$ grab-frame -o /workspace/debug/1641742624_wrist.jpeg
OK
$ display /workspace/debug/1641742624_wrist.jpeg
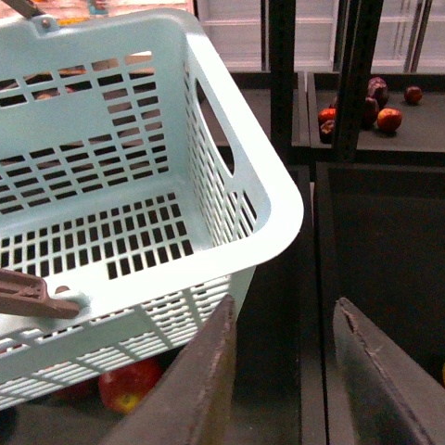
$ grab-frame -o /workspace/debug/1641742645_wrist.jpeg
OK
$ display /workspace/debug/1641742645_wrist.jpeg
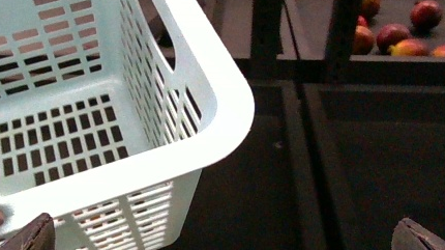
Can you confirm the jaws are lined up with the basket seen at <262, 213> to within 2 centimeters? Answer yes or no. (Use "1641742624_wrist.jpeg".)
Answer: no
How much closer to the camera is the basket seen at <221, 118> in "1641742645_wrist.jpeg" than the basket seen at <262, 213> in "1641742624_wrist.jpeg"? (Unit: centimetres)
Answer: 3
